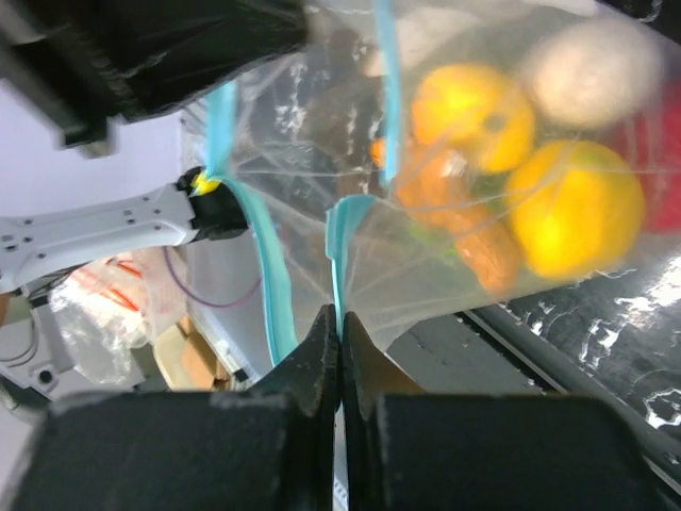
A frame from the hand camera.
(1) Out of pixel <194, 348> and pixel <665, 119>, which one is the farther away?
Solution: pixel <194, 348>
(2) Out of pixel <66, 103> and pixel <235, 45>, which one is the farther away?
Solution: pixel <235, 45>
(3) Out of pixel <562, 343> and pixel <527, 226>, which one is the farther away?
Solution: pixel <562, 343>
